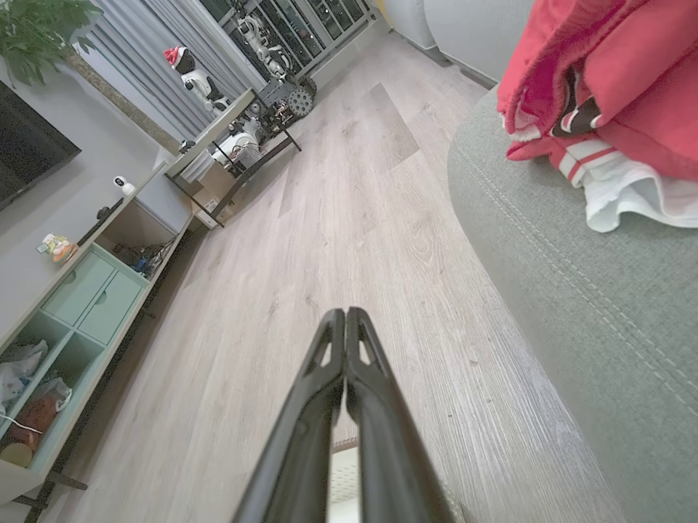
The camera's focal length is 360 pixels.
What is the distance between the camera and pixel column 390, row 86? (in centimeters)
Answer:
roughly 202.1cm
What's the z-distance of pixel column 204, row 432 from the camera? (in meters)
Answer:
roughly 0.987m
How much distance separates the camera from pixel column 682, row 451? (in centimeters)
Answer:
roughly 16.5cm
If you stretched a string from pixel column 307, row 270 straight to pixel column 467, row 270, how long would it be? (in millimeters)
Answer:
roughly 601mm
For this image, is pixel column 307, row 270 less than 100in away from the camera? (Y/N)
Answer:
Y
